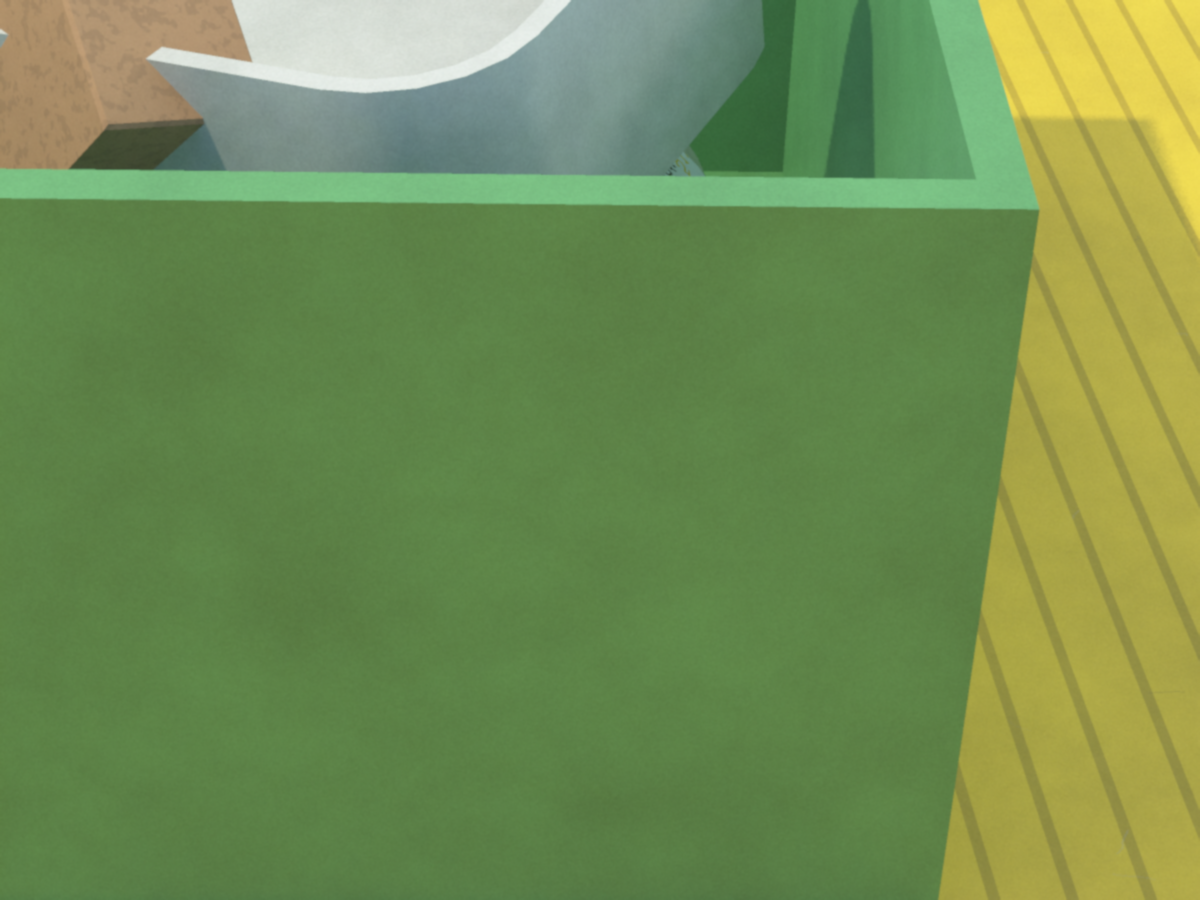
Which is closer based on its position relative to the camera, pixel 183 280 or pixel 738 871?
pixel 183 280

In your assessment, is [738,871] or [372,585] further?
[738,871]

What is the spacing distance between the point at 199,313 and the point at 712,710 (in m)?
0.131

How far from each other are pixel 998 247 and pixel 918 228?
0.048 ft

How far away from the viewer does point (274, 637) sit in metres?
0.509

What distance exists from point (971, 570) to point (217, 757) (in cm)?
15.1

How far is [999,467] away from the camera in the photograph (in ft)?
1.604

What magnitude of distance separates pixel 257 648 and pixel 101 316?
0.079 m

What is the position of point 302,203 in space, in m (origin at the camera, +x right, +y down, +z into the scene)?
(-0.050, -0.041, 0.452)

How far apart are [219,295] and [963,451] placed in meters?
0.136

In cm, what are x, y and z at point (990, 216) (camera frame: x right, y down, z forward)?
(6.6, -4.0, 45.6)

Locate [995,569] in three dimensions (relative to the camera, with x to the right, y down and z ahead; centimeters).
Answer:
(9.5, 2.9, 64.8)

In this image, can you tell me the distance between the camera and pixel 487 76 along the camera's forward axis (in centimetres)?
48.8

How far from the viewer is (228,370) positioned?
47.2 centimetres

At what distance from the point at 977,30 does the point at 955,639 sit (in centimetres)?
11.5

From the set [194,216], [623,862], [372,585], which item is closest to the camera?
[194,216]

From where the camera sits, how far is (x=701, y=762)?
20.91 inches

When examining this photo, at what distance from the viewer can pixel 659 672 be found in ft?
1.695

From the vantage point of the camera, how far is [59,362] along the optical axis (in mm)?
470

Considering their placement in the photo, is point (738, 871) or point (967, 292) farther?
point (738, 871)

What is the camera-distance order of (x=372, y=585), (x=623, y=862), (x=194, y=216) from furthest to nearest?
1. (x=623, y=862)
2. (x=372, y=585)
3. (x=194, y=216)

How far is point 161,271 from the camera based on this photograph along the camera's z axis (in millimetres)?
459

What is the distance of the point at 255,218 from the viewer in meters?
0.453
